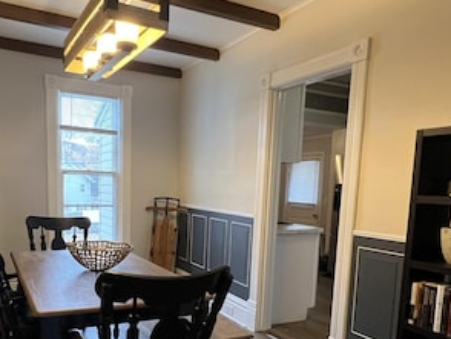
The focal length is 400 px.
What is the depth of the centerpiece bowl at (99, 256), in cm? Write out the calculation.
Edge pixels: (67, 249), (131, 249)
Real span ≈ 38.6 cm
Span in the image = 131 - 67 = 64 px
Distance = focal length * real span / span in the image = 400 * 38.6 / 64 = 241.2 cm
